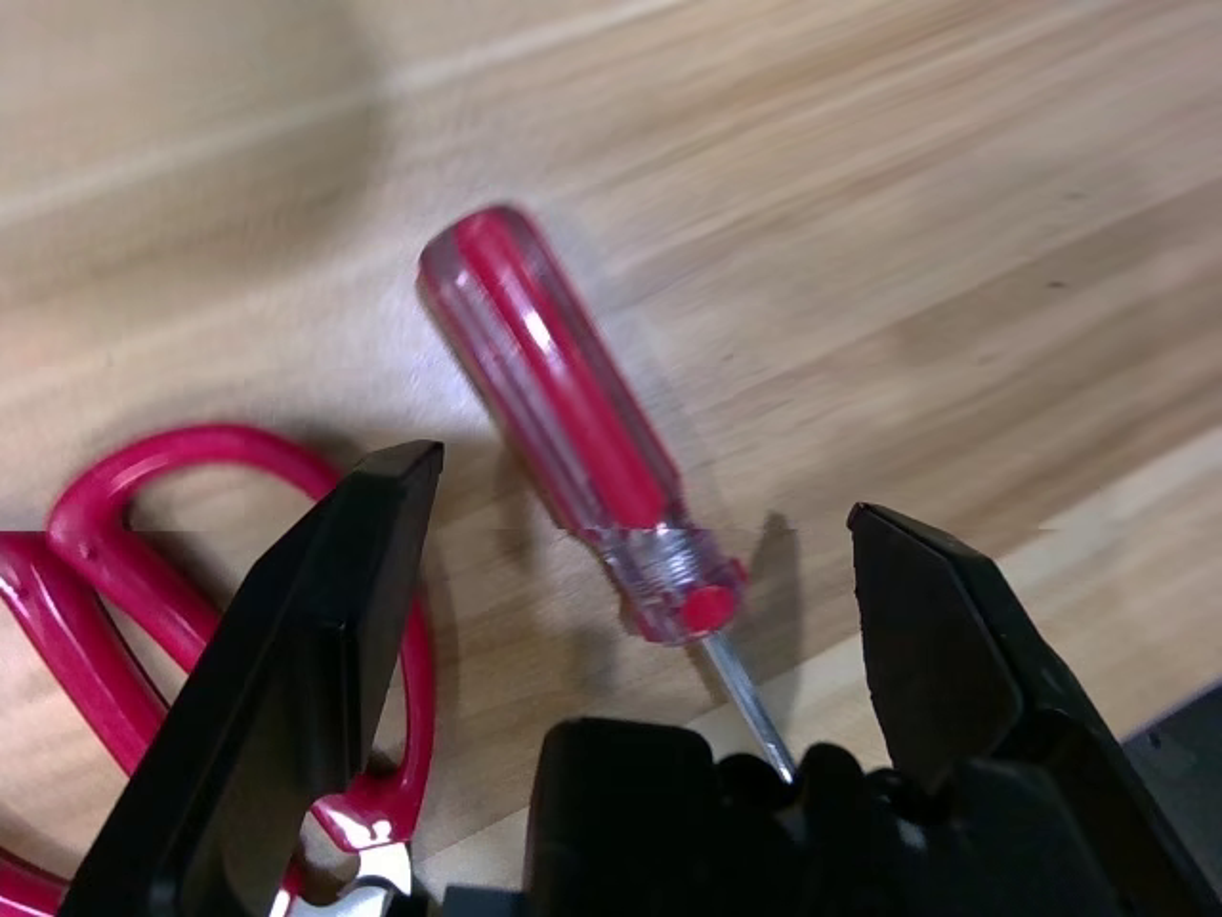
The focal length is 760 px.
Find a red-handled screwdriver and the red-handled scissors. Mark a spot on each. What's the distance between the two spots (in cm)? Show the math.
Red-handled screwdriver: pixel (573, 430), depth: about 12.6 cm
Red-handled scissors: pixel (172, 554), depth: about 13.5 cm
Offset across the image: about 7.5 cm
Depth offset = 13.5 - 12.6 = 0.9 cm
Straight-line distance = sqrt(offset across the image^2 + depth offset^2) = sqrt(7.5^2 + 0.9^2) = 7.6 cm
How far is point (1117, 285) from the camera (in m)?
0.172
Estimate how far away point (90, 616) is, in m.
0.127
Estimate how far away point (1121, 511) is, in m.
0.172
